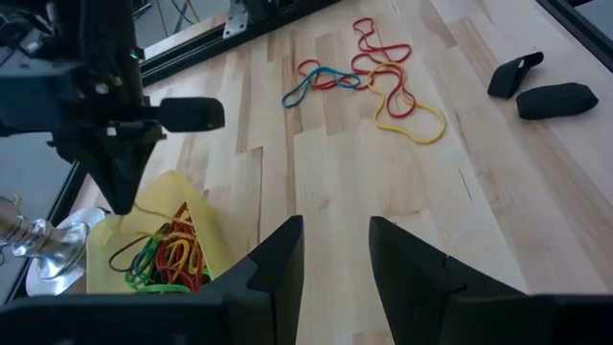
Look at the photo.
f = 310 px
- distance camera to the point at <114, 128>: 9.8 in
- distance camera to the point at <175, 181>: 13.6 in
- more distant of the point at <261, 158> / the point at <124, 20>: the point at <261, 158>
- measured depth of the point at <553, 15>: 13.4 in
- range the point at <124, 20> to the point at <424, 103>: 11.7 in
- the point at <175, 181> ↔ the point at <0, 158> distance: 139.6 in
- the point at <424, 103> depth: 13.6 in
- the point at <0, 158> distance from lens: 108.0 in
